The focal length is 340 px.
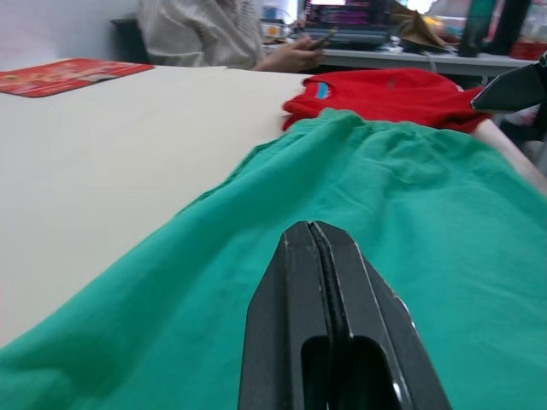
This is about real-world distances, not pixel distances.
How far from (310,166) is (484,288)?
0.389 feet

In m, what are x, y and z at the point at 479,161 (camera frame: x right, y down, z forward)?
(0.160, -0.034, 0.257)

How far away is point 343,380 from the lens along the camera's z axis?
0.200 feet

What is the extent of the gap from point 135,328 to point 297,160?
0.136 metres

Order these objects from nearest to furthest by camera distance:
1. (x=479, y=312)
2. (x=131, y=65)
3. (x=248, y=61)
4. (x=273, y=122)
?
(x=479, y=312), (x=273, y=122), (x=131, y=65), (x=248, y=61)

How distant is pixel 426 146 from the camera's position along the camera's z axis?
0.269m

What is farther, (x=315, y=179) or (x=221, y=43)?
(x=221, y=43)

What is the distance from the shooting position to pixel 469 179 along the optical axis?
0.245 meters

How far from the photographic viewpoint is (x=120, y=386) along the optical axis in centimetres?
10.5

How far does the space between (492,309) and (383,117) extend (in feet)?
0.814

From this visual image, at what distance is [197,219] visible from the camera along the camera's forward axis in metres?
0.152

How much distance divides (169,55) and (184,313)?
0.884 meters

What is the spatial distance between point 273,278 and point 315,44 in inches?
41.94

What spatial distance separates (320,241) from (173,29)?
0.944 metres

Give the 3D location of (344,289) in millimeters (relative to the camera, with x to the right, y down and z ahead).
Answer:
(14, 16, 65)

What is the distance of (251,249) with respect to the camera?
0.159 meters

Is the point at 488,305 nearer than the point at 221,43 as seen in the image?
Yes

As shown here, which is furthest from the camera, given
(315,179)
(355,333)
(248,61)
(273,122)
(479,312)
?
(248,61)

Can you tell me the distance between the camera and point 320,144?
0.236 metres

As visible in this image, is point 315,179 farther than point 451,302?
Yes

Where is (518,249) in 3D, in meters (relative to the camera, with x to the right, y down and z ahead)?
(0.134, 0.024, 0.180)

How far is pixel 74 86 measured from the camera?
0.527 meters

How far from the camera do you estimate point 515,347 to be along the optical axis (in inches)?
5.03
